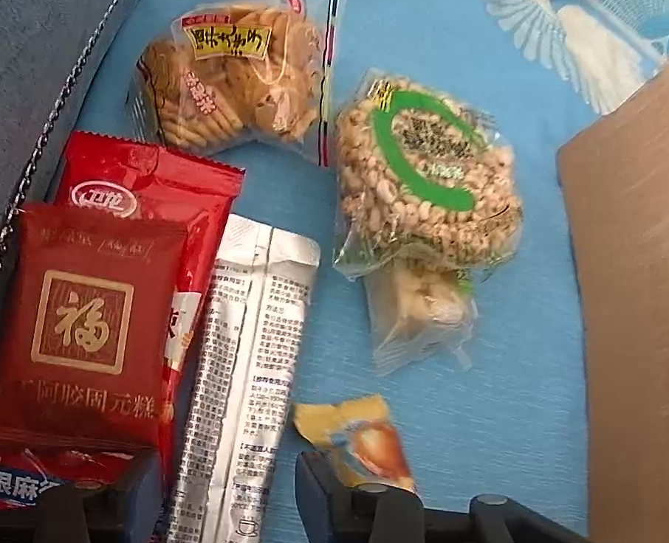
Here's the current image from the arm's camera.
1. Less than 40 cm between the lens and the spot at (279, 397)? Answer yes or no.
Yes.
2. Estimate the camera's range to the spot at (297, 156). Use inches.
Looks like 9.7 in.
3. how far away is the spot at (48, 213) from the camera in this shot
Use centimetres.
I'd say 16.0 cm.
